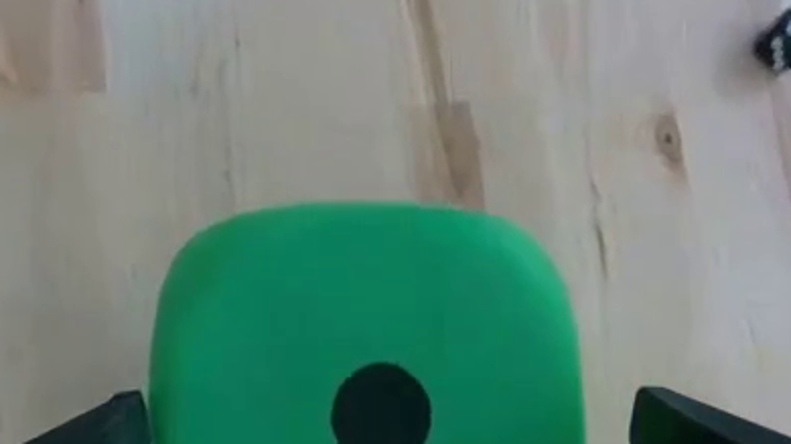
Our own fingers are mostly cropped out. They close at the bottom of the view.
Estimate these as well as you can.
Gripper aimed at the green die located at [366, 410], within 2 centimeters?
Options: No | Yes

Yes

